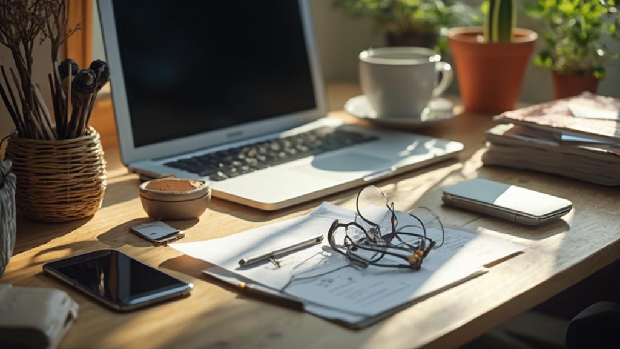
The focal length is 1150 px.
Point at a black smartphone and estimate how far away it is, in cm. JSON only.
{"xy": [117, 279], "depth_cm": 102.8}
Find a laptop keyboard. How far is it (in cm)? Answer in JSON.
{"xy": [268, 152], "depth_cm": 139.2}
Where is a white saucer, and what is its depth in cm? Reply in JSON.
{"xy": [425, 118], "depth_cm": 153.3}
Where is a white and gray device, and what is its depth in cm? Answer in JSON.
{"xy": [506, 202], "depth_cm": 119.4}
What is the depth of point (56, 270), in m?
1.046
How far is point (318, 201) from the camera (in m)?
1.246
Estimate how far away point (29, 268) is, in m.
1.068
